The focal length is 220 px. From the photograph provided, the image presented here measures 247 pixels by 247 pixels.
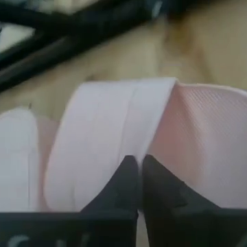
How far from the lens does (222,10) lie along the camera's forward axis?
0.227 m

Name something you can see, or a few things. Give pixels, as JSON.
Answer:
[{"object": "footbed", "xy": [230, 151]}]

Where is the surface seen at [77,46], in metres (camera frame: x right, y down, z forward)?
(-0.062, -0.103, 0.298)

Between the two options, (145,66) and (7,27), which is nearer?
(145,66)

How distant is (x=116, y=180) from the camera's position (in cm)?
7.8

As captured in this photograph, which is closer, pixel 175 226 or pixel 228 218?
pixel 228 218

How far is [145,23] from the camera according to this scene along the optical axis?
0.267m

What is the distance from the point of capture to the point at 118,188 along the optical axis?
0.232 feet

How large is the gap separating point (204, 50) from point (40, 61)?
0.730ft

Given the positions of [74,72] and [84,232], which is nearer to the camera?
[84,232]

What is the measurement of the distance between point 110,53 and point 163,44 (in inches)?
2.65

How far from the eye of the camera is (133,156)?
10.3 cm

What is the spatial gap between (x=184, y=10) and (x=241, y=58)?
0.094 m

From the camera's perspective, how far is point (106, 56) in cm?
27.5

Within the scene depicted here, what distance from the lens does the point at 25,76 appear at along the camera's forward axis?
0.330 metres

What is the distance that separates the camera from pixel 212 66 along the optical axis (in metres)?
0.206

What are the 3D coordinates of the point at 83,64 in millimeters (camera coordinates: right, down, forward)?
(-52, -77, 288)

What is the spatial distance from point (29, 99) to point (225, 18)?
0.258 metres
